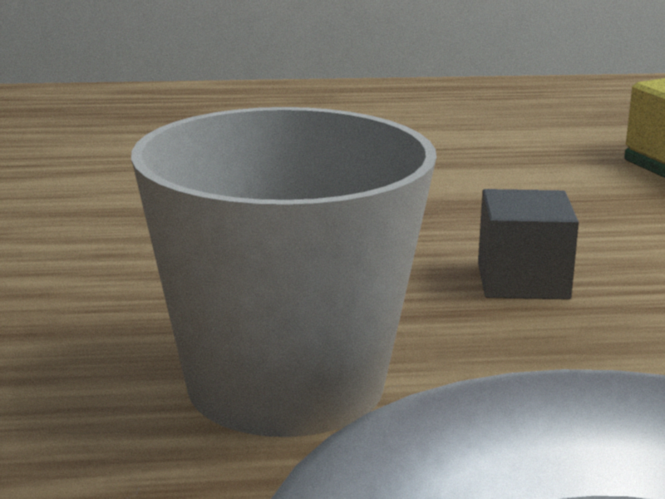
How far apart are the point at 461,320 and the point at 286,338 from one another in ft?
0.35

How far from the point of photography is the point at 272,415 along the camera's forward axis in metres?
0.34

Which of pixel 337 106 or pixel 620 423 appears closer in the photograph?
pixel 620 423

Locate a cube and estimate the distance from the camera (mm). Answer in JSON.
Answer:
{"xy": [527, 244], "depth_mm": 426}

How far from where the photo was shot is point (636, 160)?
1.882 ft

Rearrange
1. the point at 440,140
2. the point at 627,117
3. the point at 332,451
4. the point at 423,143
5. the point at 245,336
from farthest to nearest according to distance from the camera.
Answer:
1. the point at 627,117
2. the point at 440,140
3. the point at 423,143
4. the point at 245,336
5. the point at 332,451

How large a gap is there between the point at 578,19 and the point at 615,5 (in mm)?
27

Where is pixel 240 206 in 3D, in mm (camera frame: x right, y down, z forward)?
(-24, -11, 307)

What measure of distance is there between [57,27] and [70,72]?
1.24 inches

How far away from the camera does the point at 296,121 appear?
38.4 cm

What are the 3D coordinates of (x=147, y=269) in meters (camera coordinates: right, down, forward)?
(-0.071, 0.008, 0.456)

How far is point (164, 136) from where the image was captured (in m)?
0.36

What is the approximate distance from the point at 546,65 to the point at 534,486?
560 mm

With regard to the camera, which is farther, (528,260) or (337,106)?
(337,106)

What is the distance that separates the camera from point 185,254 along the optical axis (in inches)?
12.76

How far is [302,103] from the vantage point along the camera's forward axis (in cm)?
66.8

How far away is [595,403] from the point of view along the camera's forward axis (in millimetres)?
335

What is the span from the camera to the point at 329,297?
323mm
